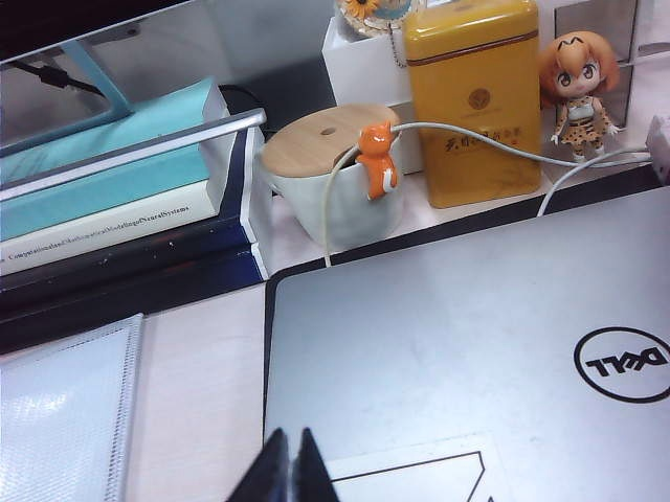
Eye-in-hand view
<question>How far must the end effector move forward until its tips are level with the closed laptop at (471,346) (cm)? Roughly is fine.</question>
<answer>about 11 cm</answer>
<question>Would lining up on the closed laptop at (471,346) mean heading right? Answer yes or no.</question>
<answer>yes</answer>
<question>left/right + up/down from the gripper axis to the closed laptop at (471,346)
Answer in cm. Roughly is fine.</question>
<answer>7 cm to the right / 8 cm down</answer>
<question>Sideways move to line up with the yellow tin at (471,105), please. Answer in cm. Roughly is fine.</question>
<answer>9 cm to the right</answer>
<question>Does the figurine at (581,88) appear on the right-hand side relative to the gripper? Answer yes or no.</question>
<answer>yes</answer>
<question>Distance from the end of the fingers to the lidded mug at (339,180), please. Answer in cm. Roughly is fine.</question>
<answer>about 23 cm</answer>
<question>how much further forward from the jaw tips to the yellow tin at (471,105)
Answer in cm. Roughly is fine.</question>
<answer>about 27 cm</answer>
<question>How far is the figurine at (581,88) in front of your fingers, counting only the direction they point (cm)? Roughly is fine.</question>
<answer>about 28 cm</answer>
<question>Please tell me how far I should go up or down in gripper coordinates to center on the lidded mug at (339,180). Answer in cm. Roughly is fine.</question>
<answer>4 cm down</answer>
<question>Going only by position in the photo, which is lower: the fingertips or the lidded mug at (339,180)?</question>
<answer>the fingertips</answer>
